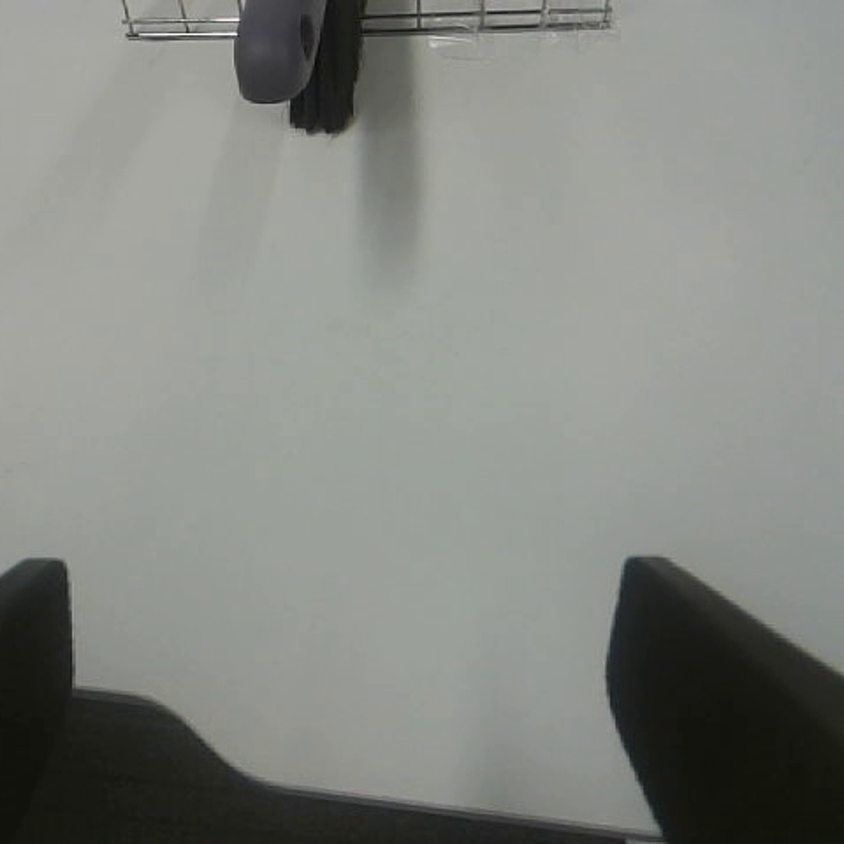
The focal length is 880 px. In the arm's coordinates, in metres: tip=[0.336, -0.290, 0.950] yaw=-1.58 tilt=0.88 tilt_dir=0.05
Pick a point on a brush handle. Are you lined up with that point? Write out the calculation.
Brush handle: at (278, 30)
Going straight down, the gripper lands at: (367, 788)
Offset right in the picture ≈ -0.026 m
Offset up in the picture ≈ 0.252 m
Picture right, in the arm's axes = (cos(yaw), sin(yaw)) = (cos(-1.58), sin(-1.58)) = (-0.009, -1.000)
Picture up, in the arm's axes = (-sin(yaw), cos(yaw)) = (1.000, -0.009)
Move = offset right × picture right + offset up × picture up = -0.026 × (-0.009, -1.000) + 0.252 × (1.000, -0.009) = (0.252, 0.024) m
Target = tip + move = (0.336, -0.290) + (0.252, 0.024) = (0.588, -0.266) m
Distance to move = √(0.252² + 0.024²) = 0.253 m
Lined up (within 0.02 m)? 0.253 ≥ 0.02, so no
